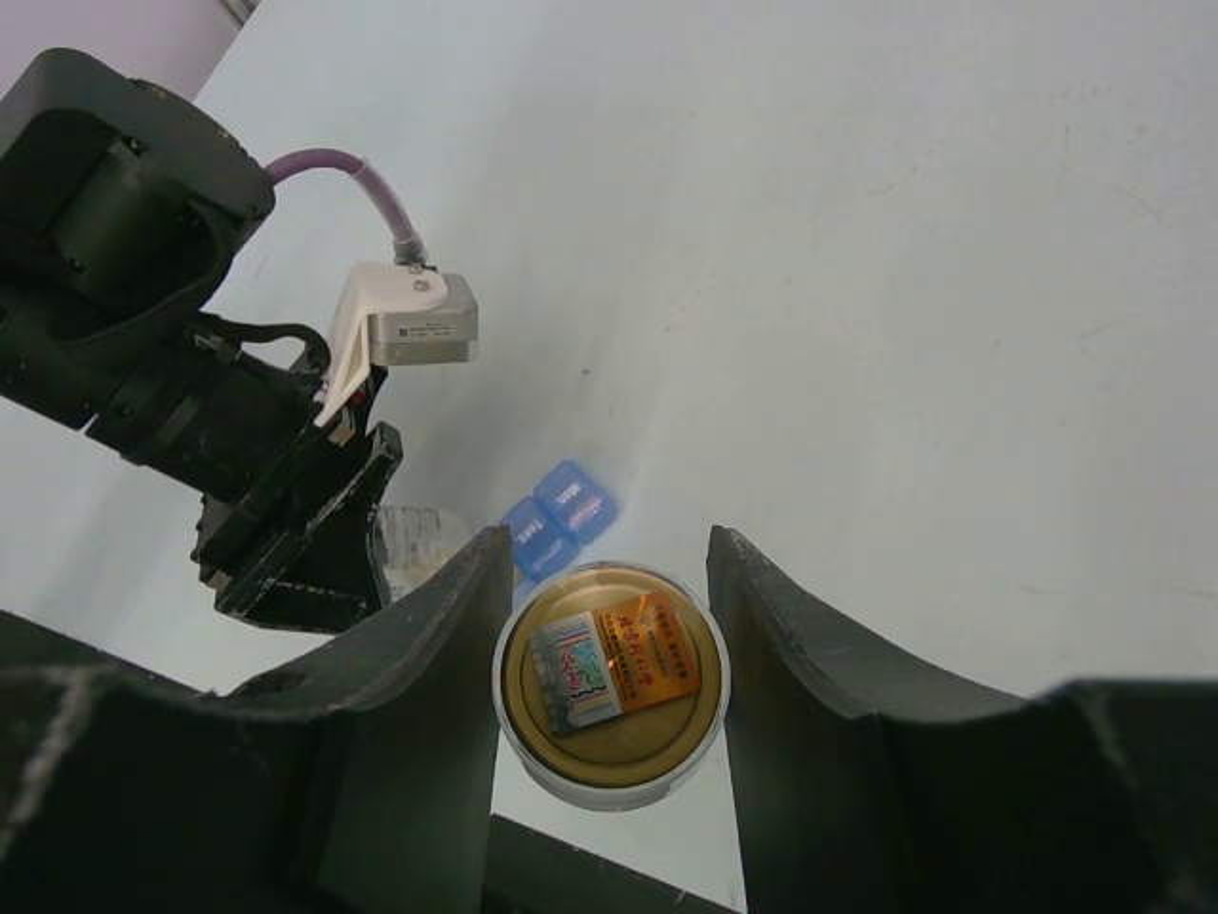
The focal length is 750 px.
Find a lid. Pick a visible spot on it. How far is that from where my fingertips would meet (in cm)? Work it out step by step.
Where the fingertips would meet: at (611, 546), depth ≈ 14.9 cm
Lid: at (628, 751), depth ≈ 11.0 cm
Forward = object depth - fingertip depth = 11.0 - 14.9 = -3.9 cm
Right of the fingertips ≈ 0.3 cm
Down from the fingertips ≈ 2.6 cm
Total distance = √(forward² + right² + down²) = √((-3.9)² + 0.3² + 2.6²) = 4.7 cm
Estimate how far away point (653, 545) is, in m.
0.391
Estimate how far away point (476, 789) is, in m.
0.109
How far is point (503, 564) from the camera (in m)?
0.131
